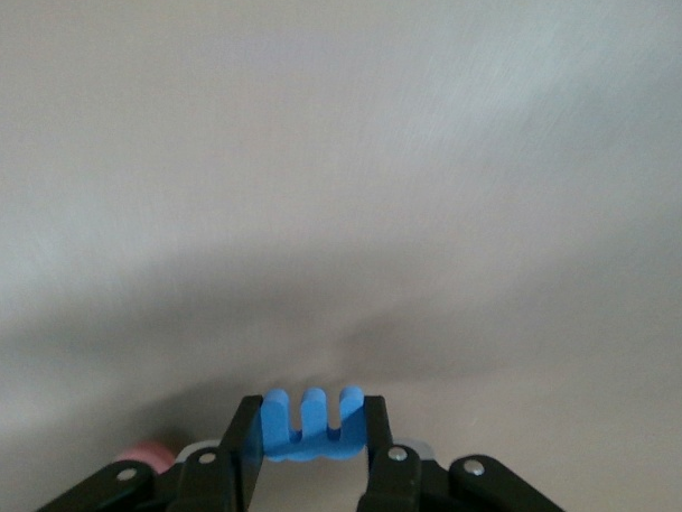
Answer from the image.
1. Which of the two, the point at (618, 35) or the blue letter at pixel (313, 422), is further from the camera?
Farther: the point at (618, 35)
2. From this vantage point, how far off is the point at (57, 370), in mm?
That's 211 mm.
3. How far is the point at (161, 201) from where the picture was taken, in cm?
19.8 cm, roughly.
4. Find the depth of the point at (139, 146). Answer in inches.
Close to 7.7 in.
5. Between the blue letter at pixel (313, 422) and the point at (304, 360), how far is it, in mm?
Estimated: 57 mm.
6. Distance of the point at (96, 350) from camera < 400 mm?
Yes
